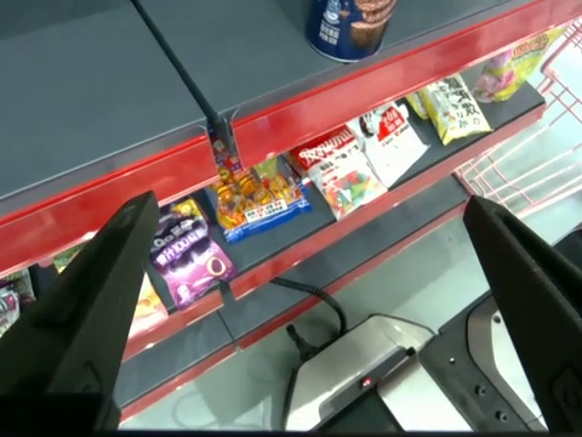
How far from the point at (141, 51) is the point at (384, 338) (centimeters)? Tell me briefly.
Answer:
Around 86.3 centimeters, point to point.
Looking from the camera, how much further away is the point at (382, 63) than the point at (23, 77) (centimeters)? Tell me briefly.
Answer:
5.3 centimeters farther.
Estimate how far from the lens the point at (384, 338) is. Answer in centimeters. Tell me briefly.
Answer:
97.4 centimeters, roughly.
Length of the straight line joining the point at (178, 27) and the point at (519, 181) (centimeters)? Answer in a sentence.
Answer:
The distance is about 147.2 centimeters.
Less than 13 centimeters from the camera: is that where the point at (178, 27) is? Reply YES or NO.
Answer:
NO
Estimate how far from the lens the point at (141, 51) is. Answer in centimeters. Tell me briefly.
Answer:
Somewhere near 30.5 centimeters.
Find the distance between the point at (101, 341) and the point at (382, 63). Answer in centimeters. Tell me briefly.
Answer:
approx 31.5 centimeters
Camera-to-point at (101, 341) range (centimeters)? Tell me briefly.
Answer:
Close to 8.5 centimeters.
